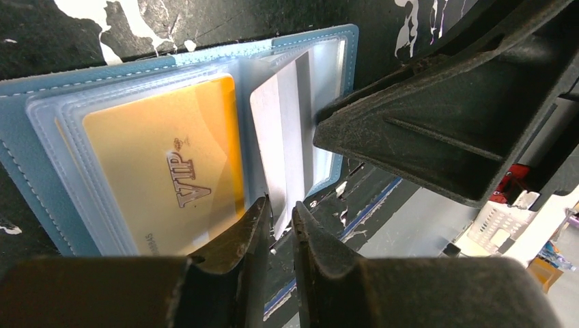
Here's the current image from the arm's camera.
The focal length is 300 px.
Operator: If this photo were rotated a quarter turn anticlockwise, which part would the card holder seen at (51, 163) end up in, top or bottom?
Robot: Bottom.
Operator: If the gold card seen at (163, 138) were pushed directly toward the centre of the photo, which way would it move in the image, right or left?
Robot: Right.
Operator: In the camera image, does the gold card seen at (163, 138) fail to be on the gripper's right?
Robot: Yes.
